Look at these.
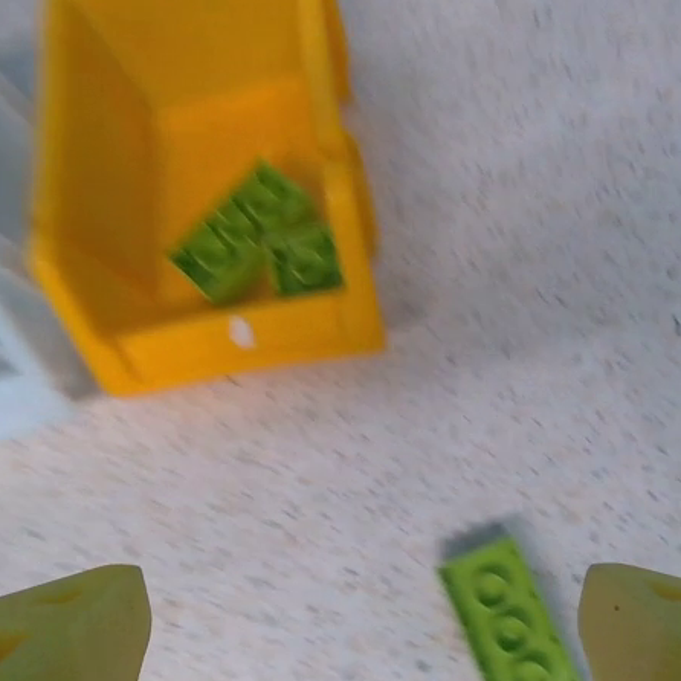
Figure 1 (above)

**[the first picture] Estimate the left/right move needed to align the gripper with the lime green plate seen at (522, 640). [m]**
Right by 0.06 metres

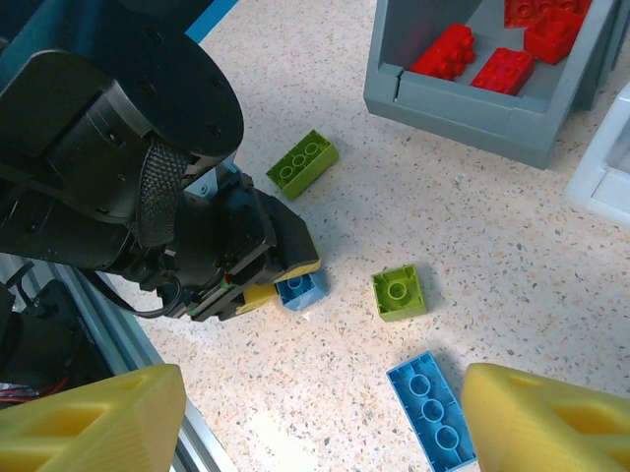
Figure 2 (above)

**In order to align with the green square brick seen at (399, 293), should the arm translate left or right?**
Right

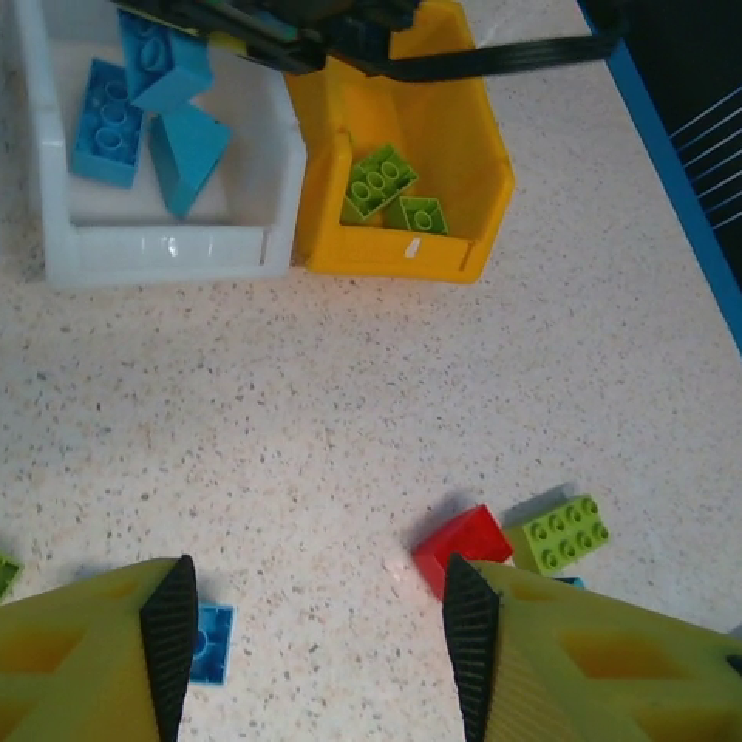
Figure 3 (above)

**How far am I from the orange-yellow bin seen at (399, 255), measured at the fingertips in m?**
0.28 metres

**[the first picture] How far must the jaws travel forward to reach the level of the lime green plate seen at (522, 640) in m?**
0.08 metres

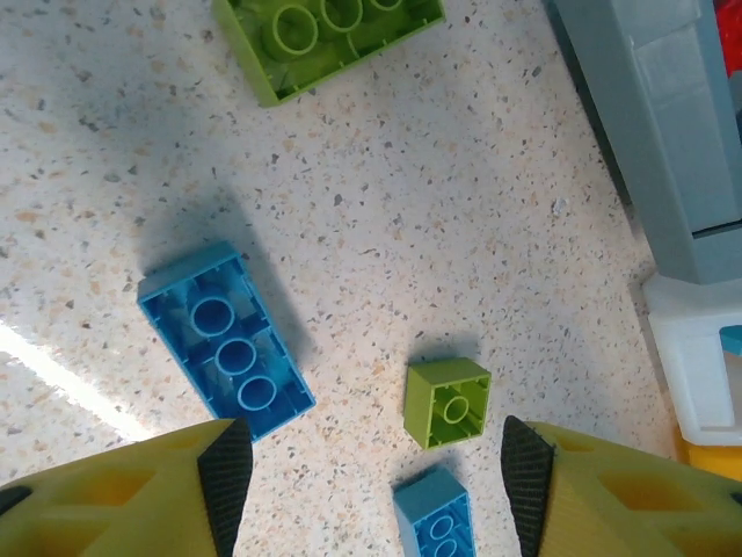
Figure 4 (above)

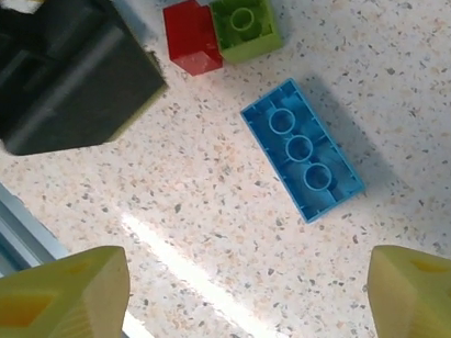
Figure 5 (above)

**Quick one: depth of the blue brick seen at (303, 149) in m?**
0.21 metres

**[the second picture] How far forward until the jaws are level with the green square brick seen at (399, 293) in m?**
0.16 metres

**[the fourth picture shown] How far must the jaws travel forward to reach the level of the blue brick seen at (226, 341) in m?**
0.05 metres

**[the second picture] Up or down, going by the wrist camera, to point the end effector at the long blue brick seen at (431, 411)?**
Down

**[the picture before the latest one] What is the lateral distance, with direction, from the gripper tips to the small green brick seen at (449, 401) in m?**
Right by 0.03 metres

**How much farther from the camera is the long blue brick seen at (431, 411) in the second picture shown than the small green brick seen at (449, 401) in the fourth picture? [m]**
0.04 metres

